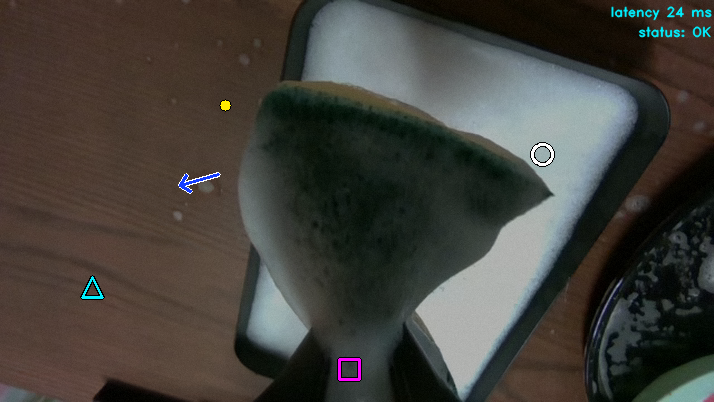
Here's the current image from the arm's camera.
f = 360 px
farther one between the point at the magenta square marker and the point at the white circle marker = the point at the white circle marker
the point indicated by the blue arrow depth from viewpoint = 10.5 in
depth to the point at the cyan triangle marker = 12.7 in
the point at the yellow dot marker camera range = 9.3 in
